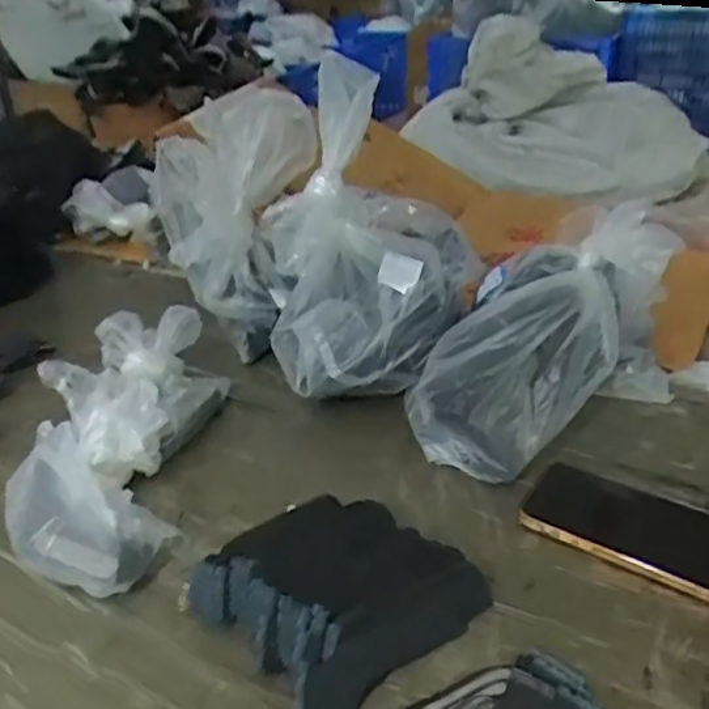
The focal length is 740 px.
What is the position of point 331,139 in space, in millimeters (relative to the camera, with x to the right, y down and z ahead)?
(-19, -179, 618)

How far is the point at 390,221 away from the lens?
26.12 inches

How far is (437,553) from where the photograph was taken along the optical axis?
0.49 meters

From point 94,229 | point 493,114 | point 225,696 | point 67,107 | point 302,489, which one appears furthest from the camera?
point 67,107

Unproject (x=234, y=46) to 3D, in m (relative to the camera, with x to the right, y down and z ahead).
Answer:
(-0.382, -0.984, 2.370)

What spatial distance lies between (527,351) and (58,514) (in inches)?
14.74

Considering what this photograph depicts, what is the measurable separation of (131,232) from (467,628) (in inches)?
28.37

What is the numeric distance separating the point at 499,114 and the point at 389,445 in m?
0.80

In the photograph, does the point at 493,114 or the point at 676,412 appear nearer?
the point at 676,412

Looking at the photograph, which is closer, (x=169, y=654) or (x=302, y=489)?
(x=169, y=654)

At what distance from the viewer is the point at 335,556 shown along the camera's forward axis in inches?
19.14

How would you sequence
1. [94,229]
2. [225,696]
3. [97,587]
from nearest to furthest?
[225,696] < [97,587] < [94,229]

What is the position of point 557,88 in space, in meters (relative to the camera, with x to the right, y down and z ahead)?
(0.306, -0.400, 1.115)

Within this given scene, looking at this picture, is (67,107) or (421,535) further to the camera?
(67,107)

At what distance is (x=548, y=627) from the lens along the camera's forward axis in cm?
46.3

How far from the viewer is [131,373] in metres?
0.66

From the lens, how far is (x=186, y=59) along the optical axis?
236.0 centimetres

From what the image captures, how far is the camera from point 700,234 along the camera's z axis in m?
1.00

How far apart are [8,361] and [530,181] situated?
80.6 cm

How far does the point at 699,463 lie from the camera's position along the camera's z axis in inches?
22.94

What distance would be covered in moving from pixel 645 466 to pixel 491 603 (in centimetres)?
19.3

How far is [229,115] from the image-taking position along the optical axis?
69.5cm

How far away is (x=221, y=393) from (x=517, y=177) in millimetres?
682
